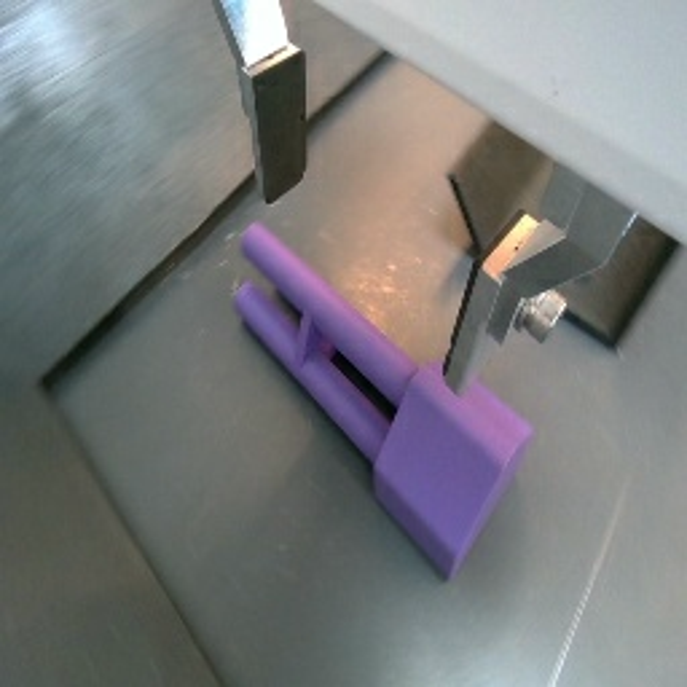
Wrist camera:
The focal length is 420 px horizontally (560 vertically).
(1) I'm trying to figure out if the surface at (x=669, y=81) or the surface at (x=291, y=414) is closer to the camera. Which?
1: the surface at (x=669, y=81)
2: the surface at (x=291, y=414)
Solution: 1
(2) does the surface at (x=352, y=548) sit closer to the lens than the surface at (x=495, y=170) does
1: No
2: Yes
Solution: 2
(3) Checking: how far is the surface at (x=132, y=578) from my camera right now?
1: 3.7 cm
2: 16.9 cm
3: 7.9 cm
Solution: 2
